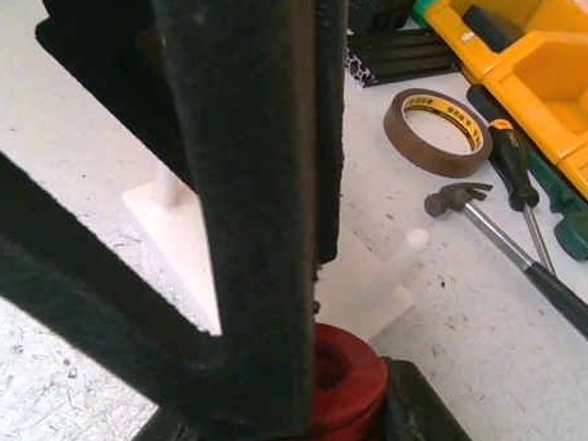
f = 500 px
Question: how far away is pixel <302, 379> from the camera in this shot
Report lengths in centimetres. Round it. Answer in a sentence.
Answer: In camera coordinates, pixel <302, 379> has a depth of 6cm.

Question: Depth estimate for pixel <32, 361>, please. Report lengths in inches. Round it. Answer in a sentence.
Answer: Seen from the camera, pixel <32, 361> lies at a depth of 9in.

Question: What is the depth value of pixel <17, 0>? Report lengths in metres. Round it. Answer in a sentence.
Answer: Seen from the camera, pixel <17, 0> lies at a depth of 0.41m.

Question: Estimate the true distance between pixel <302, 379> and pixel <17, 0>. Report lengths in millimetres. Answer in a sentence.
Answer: The distance from pixel <302, 379> to pixel <17, 0> is 463mm.

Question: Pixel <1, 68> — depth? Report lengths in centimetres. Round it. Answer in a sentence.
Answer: The distance from the camera to pixel <1, 68> is 35cm.

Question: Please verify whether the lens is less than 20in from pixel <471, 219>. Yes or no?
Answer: Yes.

